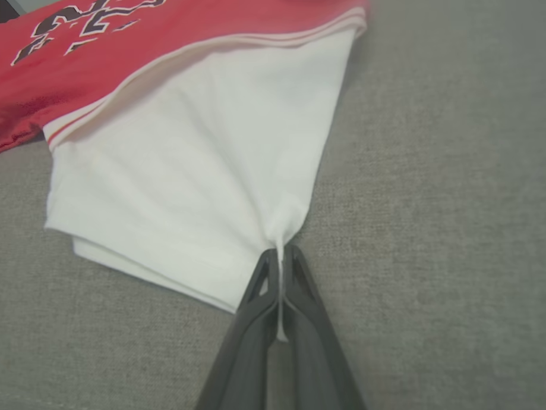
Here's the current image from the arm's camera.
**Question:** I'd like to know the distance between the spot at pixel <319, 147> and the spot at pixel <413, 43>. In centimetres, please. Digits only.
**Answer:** 6.1

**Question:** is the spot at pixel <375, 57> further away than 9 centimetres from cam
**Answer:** Yes.

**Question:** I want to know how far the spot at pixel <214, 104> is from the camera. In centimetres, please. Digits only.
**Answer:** 11.9

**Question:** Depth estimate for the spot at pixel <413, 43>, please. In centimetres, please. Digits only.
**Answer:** 11.8

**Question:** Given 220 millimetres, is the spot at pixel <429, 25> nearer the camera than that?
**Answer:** Yes.

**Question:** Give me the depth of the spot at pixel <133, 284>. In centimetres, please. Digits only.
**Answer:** 10.9

